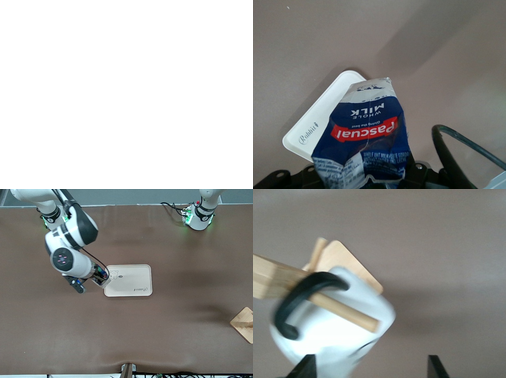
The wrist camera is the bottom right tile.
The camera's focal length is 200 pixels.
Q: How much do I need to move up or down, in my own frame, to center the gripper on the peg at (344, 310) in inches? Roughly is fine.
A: The peg at (344, 310) is 2 inches up.
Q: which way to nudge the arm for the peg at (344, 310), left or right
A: Left for the peg at (344, 310).
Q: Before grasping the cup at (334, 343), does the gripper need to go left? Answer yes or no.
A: yes
